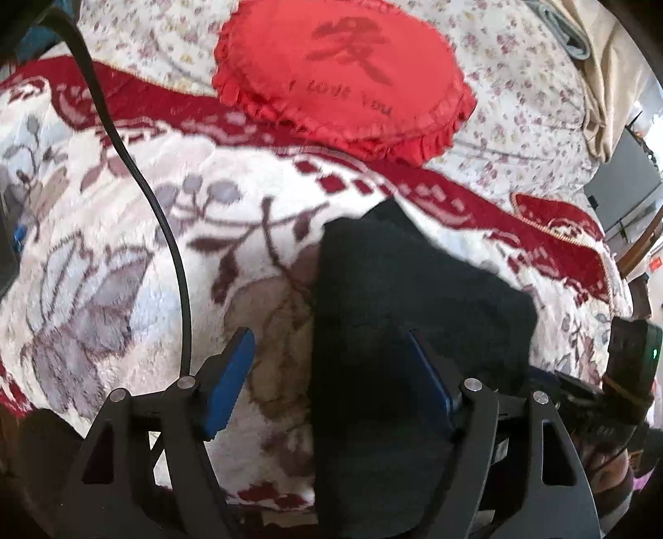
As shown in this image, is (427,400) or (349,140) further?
(349,140)

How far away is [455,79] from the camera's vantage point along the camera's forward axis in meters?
0.296

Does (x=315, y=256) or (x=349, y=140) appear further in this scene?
(x=349, y=140)

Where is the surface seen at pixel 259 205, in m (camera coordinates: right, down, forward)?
(-0.055, -0.053, 0.193)

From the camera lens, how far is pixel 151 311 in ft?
0.439

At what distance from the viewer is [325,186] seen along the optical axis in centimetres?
22.8

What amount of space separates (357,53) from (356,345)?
34.2cm

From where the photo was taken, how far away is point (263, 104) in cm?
26.7

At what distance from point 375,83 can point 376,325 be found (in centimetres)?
30.0

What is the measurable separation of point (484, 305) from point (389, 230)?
0.292ft

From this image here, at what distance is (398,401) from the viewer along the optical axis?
0.123 metres

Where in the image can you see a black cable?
[137,178]

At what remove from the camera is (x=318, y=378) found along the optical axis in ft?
0.454

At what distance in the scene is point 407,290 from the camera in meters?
0.152

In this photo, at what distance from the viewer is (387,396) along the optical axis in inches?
4.90

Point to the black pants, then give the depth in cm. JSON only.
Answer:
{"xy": [406, 314], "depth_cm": 14.5}

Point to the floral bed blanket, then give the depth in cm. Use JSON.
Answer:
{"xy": [124, 257], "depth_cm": 13.7}

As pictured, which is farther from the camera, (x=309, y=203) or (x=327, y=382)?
(x=309, y=203)

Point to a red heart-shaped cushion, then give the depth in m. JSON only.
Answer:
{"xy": [343, 78], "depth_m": 0.250}

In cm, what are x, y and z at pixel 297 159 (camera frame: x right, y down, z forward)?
(-3.1, -11.1, 23.7)

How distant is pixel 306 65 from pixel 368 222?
0.234 metres
